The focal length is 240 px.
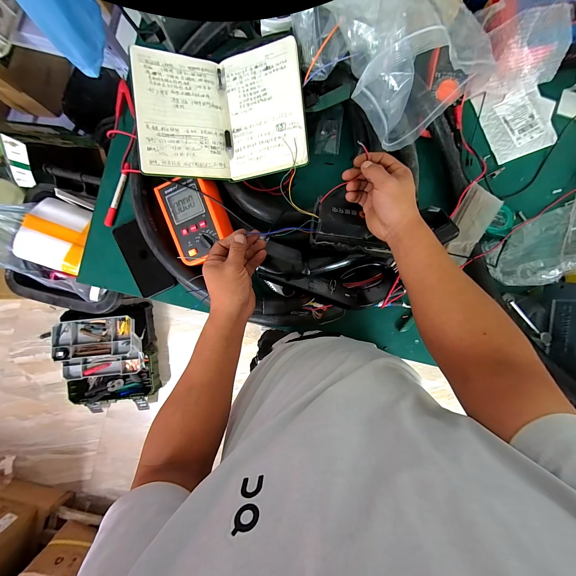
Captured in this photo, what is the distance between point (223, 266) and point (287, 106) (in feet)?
0.993

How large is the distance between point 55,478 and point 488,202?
7.313 ft

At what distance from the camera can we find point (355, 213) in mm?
395

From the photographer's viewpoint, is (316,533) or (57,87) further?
(57,87)

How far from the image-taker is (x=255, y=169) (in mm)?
435

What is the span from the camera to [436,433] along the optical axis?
226mm

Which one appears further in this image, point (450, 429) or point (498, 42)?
point (498, 42)

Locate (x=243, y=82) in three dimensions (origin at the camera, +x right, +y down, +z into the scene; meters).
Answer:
(-0.078, -0.363, 0.432)

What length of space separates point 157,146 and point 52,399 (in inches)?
64.42

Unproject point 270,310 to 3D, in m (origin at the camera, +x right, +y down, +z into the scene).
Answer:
(-0.034, 0.044, 0.477)

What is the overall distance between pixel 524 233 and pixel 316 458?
2.088 ft

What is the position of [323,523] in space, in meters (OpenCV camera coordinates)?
(0.022, 0.144, 0.150)

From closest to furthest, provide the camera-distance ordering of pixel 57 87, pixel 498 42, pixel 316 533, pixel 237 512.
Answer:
pixel 316 533 → pixel 237 512 → pixel 498 42 → pixel 57 87

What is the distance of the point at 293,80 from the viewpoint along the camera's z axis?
412 mm

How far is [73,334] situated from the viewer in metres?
1.182

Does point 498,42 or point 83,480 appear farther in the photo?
point 83,480

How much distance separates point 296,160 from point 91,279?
490 mm

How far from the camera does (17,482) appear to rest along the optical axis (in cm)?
128.2

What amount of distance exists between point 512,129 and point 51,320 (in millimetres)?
2016

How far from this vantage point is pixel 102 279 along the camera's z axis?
1.711 ft

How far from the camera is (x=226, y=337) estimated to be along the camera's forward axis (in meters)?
0.326

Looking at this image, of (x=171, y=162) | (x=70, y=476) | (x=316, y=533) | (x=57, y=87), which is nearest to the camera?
(x=316, y=533)

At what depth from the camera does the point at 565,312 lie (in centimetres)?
43.4
